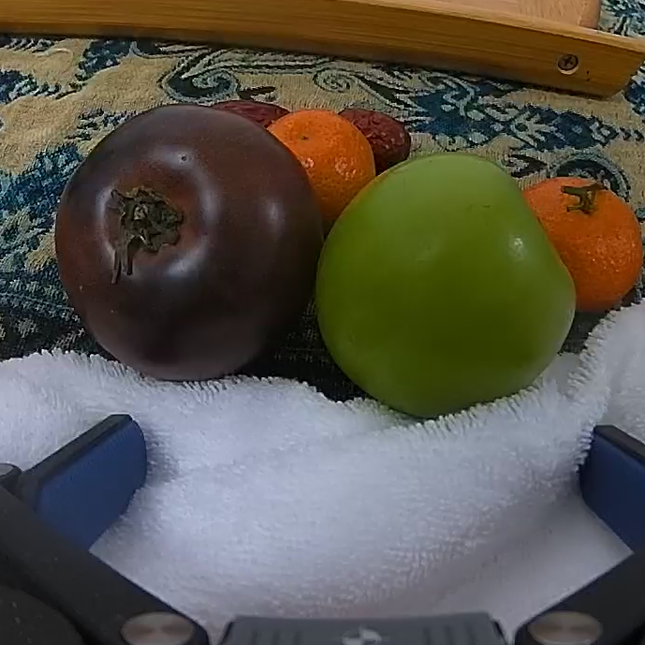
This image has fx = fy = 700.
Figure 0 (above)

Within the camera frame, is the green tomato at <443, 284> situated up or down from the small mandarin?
down
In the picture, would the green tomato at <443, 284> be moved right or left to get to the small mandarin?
left
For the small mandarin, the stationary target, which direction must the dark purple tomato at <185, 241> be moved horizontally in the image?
right
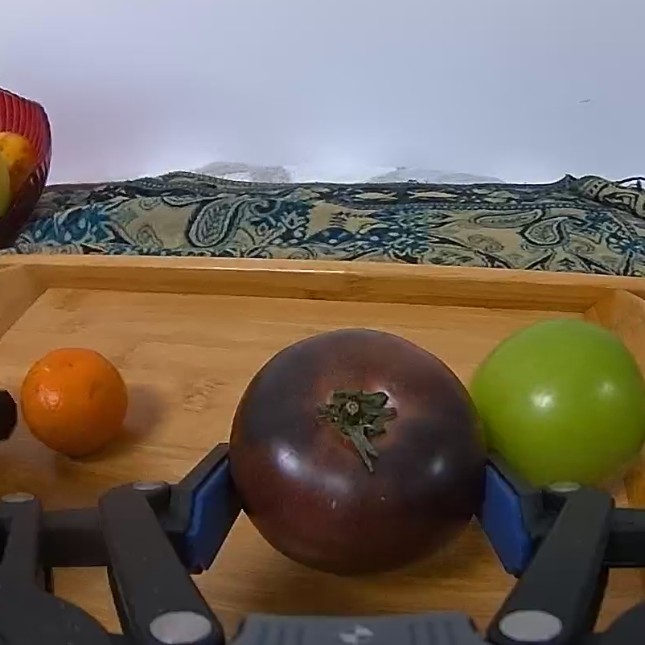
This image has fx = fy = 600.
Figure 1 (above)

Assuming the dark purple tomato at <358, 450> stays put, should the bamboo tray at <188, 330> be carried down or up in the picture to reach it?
down
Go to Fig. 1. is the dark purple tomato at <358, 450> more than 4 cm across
yes
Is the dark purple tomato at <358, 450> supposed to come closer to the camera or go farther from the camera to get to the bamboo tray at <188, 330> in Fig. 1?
farther
